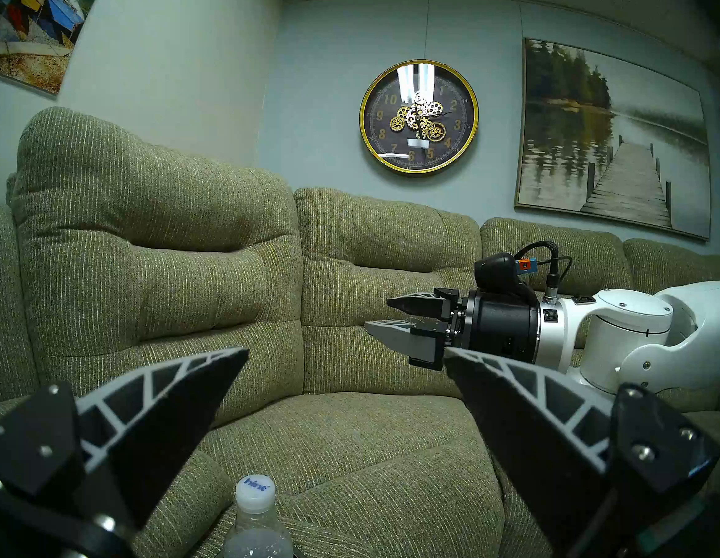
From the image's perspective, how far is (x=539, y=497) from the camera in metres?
0.064

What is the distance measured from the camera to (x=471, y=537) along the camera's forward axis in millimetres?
445

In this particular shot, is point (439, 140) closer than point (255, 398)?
No

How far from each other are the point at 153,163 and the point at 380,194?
3.717 ft

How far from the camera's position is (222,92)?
128.9cm

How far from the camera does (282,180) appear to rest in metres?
0.949

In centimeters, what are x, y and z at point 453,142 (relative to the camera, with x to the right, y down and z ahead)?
(46.2, -66.4, 142.5)

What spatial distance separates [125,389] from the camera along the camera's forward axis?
66 millimetres

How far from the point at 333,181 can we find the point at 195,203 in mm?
1027

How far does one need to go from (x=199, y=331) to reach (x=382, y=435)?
0.474m

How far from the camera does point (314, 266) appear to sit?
94.2cm

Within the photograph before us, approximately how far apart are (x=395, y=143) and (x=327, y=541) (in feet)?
5.092

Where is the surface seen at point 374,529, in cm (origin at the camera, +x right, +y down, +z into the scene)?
(2.5, 37.4, 40.9)

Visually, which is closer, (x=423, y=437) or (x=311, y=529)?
(x=311, y=529)

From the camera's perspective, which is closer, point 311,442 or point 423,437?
point 311,442

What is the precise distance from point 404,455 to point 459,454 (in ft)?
0.398

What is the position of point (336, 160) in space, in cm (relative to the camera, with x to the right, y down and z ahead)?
(-12.1, -63.3, 157.5)

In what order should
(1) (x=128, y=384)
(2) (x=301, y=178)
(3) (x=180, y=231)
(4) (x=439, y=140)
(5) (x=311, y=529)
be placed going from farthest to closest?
(2) (x=301, y=178) > (4) (x=439, y=140) > (3) (x=180, y=231) > (5) (x=311, y=529) > (1) (x=128, y=384)

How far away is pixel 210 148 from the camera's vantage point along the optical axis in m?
1.300

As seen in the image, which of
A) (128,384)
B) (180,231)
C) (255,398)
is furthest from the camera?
(255,398)

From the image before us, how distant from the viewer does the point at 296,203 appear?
0.998 metres

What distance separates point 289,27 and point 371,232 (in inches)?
60.66

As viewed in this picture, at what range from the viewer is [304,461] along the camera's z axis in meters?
0.530
